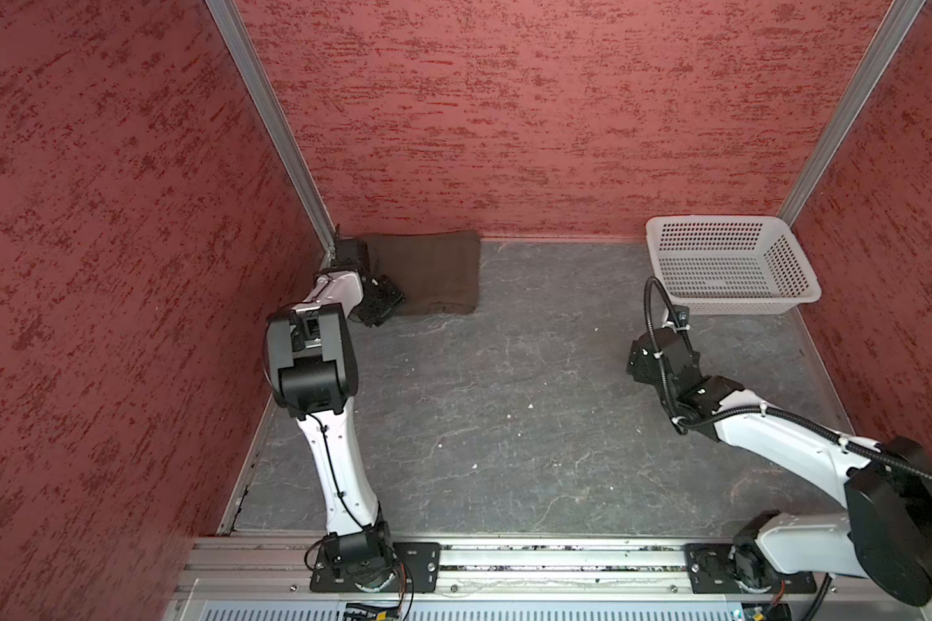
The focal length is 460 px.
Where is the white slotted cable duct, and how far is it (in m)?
(483, 618), 0.715 m
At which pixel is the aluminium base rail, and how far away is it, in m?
(482, 576), 0.749 m
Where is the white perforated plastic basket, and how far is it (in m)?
(746, 264), 1.179 m
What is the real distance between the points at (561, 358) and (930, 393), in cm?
65.4
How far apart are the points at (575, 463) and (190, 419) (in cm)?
66.5
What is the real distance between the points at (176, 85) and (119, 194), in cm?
21.9
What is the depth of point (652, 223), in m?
1.14
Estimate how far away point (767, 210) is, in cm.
119.9
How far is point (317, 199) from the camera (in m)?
1.16
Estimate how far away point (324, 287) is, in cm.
69.3
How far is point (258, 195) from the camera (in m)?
0.95
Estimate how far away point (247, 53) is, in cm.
87.1
